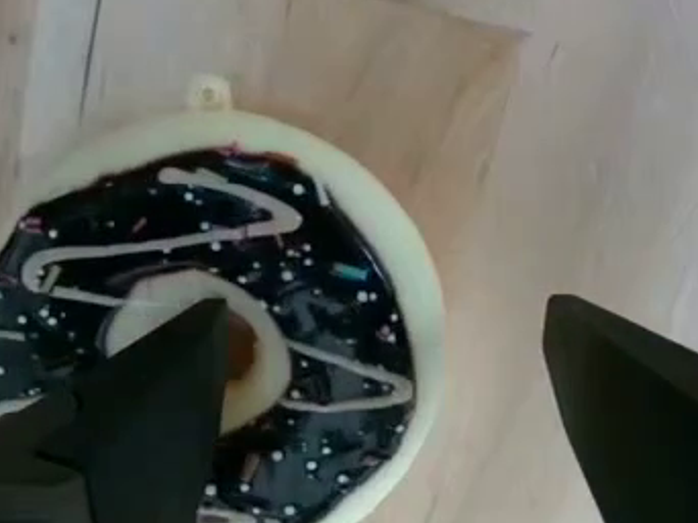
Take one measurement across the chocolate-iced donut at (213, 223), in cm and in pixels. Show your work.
Real size: about 6.9 cm
Opposite edges: (35, 205), (384, 464)
Size in pixels = sqrt((384 - 35)^2 + (464 - 205)^2) = 435 px
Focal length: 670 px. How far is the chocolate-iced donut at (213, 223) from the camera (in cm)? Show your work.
Distance from the camera = focal length * real size / size in pixels = 670 * 6.9 / 435 = 10.6 cm
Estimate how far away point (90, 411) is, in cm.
6.8
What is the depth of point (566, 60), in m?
0.123
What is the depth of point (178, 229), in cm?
10.1
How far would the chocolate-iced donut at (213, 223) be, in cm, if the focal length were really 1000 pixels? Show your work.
Distance from the camera = focal length * real size / size in pixels = 1000 * 6.9 / 435 = 15.9 cm
